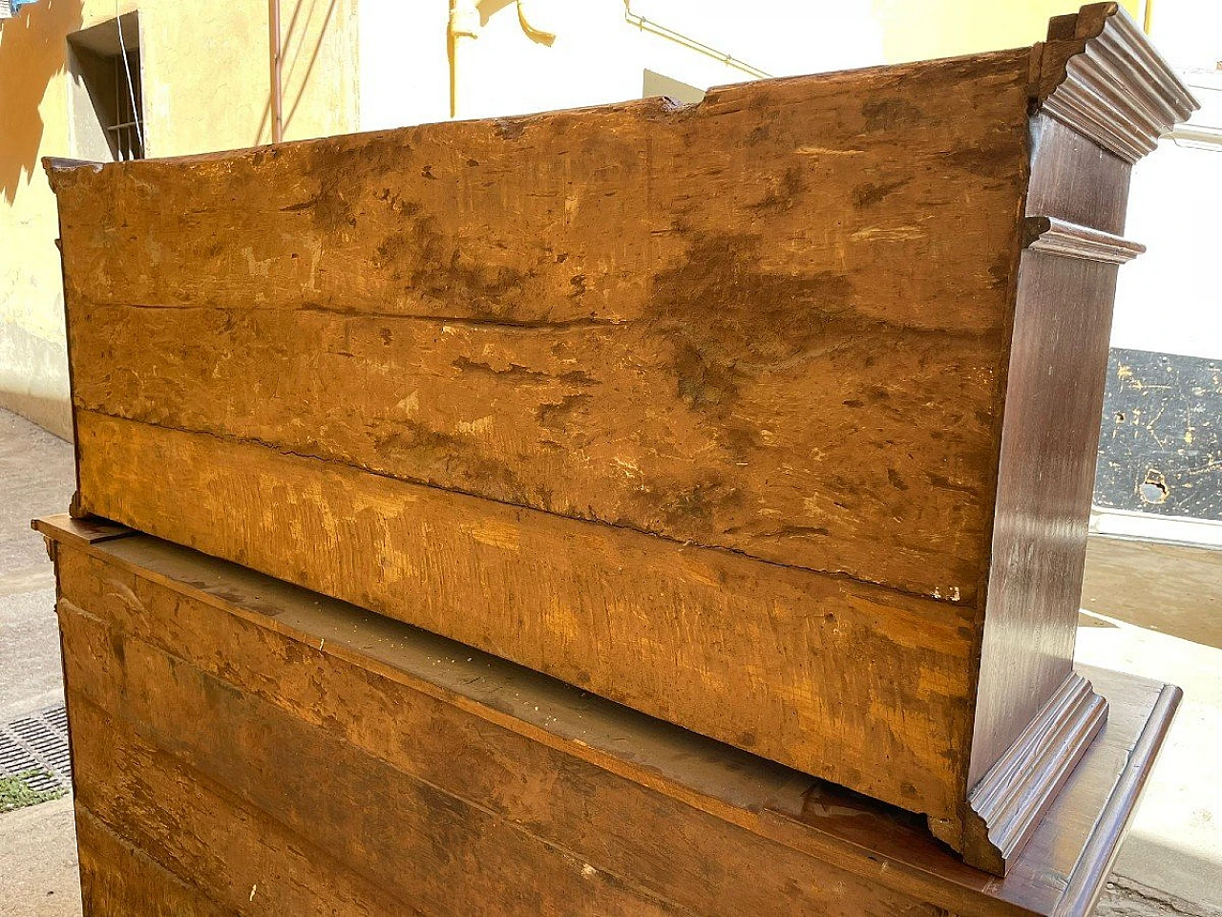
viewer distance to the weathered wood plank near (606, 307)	1.90 m
